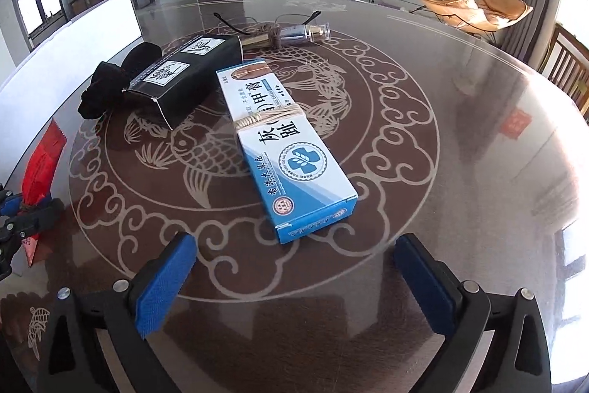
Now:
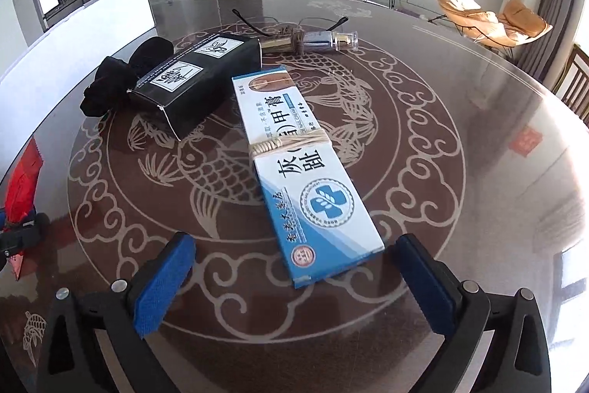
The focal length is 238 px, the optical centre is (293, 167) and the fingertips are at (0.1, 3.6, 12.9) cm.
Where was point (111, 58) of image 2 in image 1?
[105, 63]
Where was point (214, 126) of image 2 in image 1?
[203, 115]
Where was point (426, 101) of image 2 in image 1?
[398, 79]
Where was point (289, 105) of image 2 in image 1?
[267, 88]
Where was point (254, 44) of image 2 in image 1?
[235, 42]
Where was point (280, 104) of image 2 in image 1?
[259, 88]
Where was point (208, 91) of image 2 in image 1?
[194, 87]
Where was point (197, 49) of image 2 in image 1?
[183, 49]
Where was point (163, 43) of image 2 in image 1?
[151, 48]
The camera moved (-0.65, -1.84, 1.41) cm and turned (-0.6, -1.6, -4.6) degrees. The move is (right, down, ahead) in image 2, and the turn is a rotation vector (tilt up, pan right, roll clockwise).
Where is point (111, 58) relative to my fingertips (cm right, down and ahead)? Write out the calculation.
In image 1: (105, 63)
Lens distortion: too large to triangulate
Estimated depth ≈ 14.0 cm
Right of the camera ≈ -15.2 cm
Down from the camera ≈ -9.1 cm
Offset = (right, down, depth) - fingertips = (-15.2, -9.1, 14.0) - (0.1, 3.6, 12.9) = (-15.3, -12.7, 1.1) cm
Would closing now pinch that exact spot? no
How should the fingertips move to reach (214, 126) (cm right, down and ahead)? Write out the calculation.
In image 1: (203, 115)
Lens distortion: too large to triangulate
Estimated depth ≈ 15.9 cm
Right of the camera ≈ -5.5 cm
Down from the camera ≈ -2.9 cm
Offset = (right, down, depth) - fingertips = (-5.5, -2.9, 15.9) - (0.1, 3.6, 12.9) = (-5.6, -6.5, 3.0) cm
Would closing now pinch that exact spot? no
